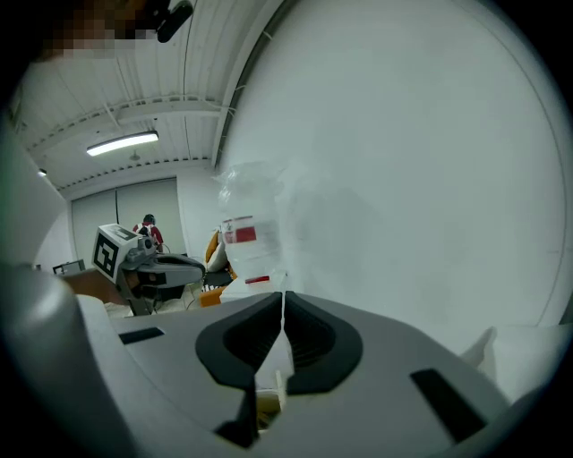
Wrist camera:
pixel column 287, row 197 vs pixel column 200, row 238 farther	pixel column 200, row 238
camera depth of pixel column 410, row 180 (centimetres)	28.0
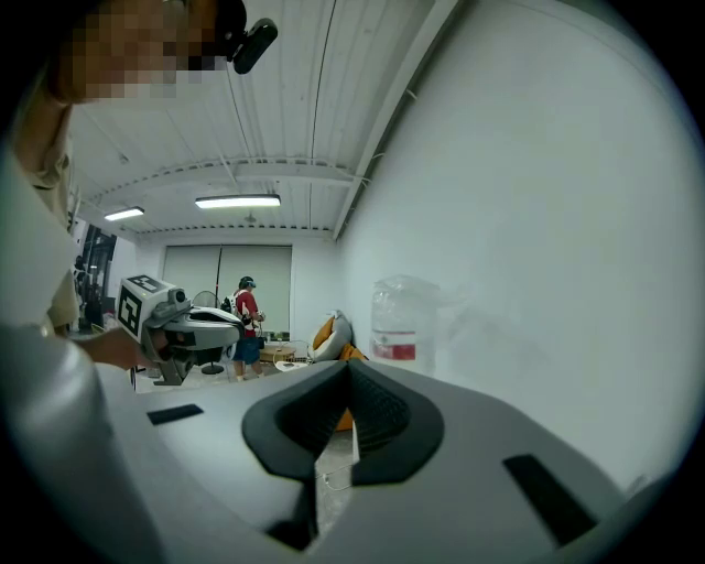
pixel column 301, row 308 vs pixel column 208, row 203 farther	pixel column 301, row 308
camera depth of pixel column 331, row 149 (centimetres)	160.5
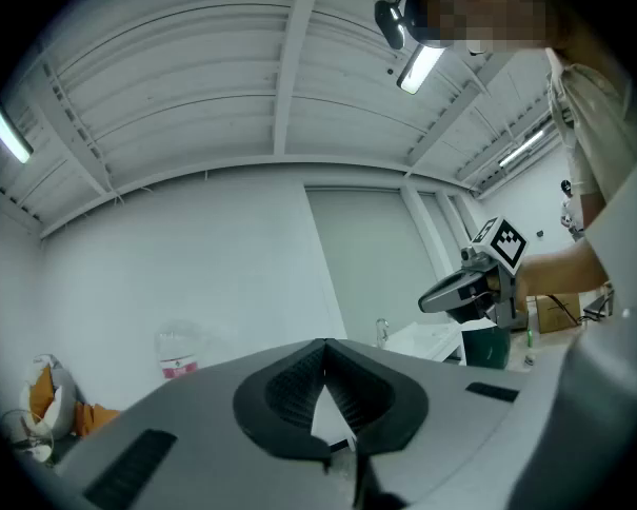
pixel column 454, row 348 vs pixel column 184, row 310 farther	pixel column 184, row 310
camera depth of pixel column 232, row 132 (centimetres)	119.2
